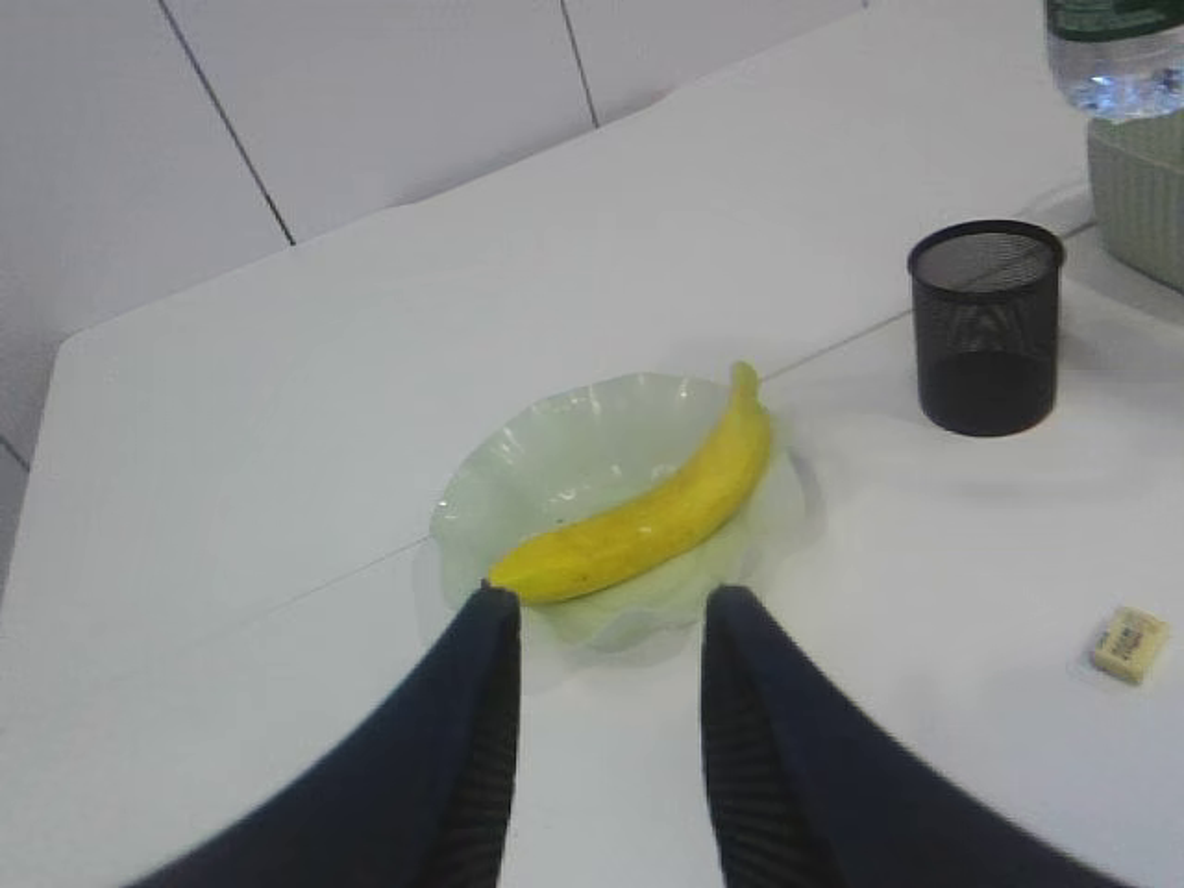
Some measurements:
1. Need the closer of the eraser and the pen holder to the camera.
the eraser
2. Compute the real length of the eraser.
~3.4 cm
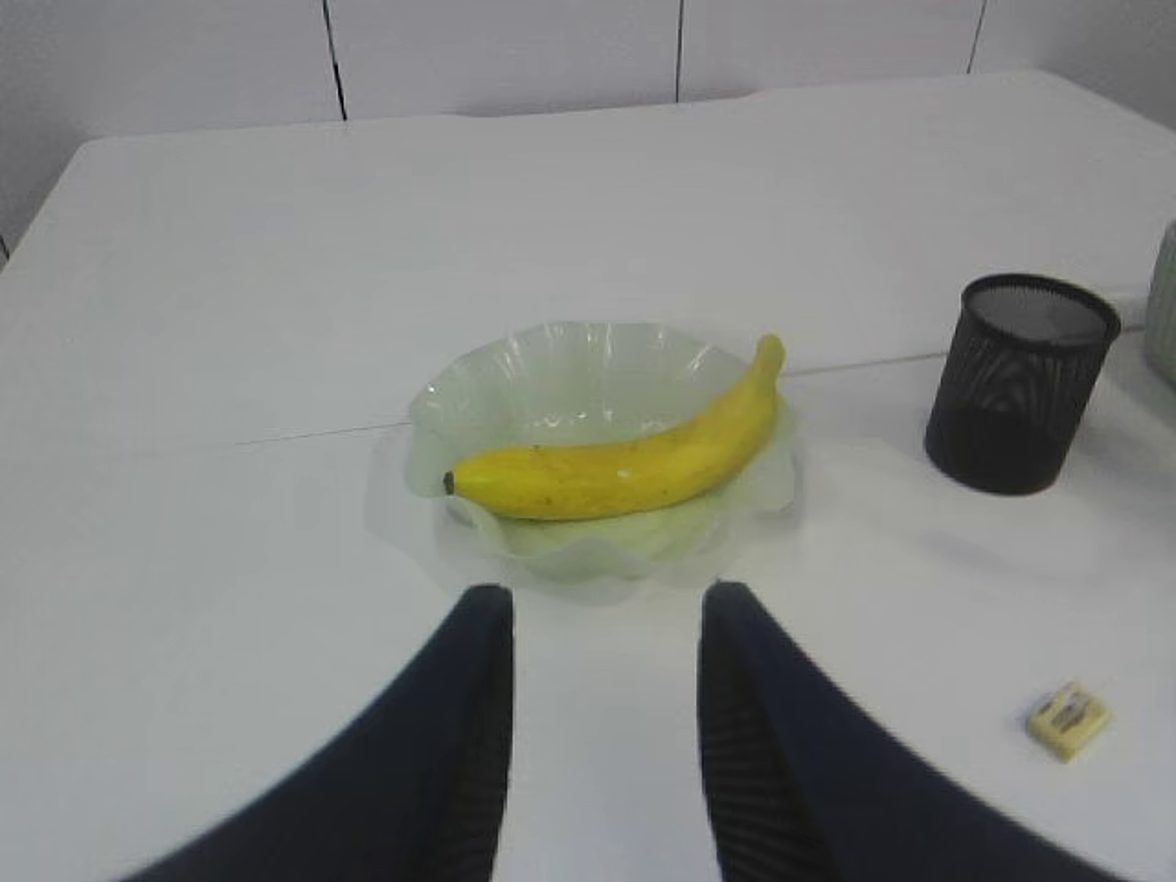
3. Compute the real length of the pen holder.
~13.0 cm
